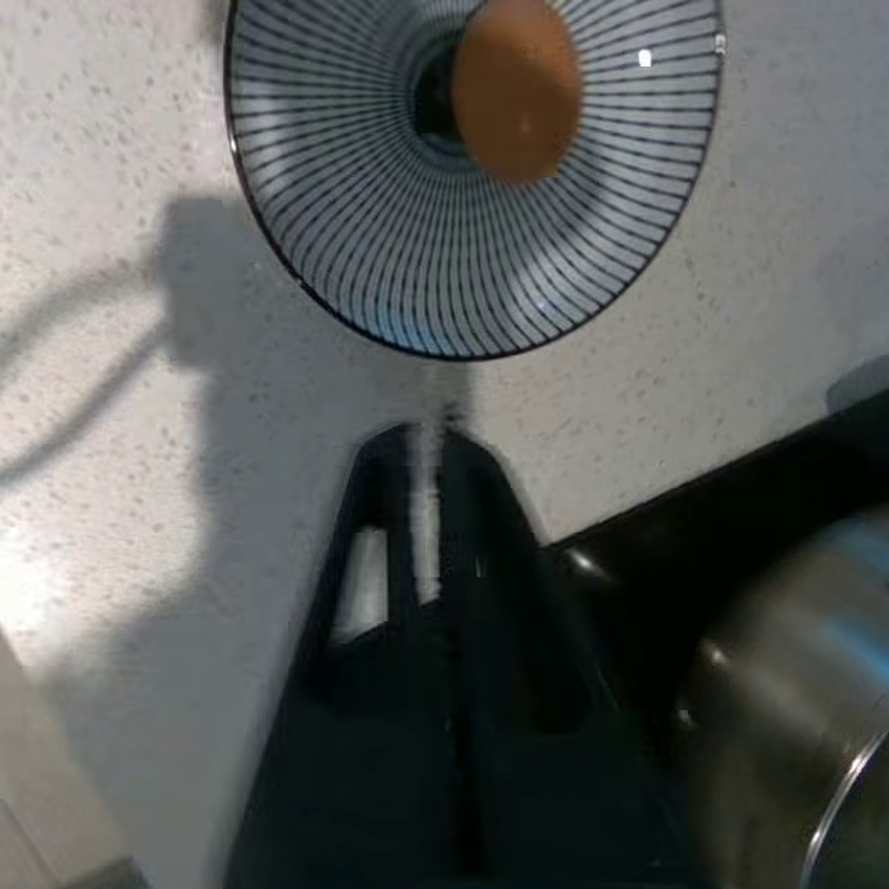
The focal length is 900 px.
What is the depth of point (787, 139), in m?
0.38
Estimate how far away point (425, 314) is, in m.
0.33
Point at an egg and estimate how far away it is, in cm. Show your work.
Position in the image: (515, 81)
Endpoints: (451, 92), (581, 92)
Span in the image = 581 − 451 = 130 px
Real span ≈ 4.3 cm
Distance from the camera = focal length × real span / span in the image = 900 × 4.3 / 130 = 29.8 cm
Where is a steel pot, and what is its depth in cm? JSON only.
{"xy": [884, 656], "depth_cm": 35.8}
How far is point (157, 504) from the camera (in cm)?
34.2
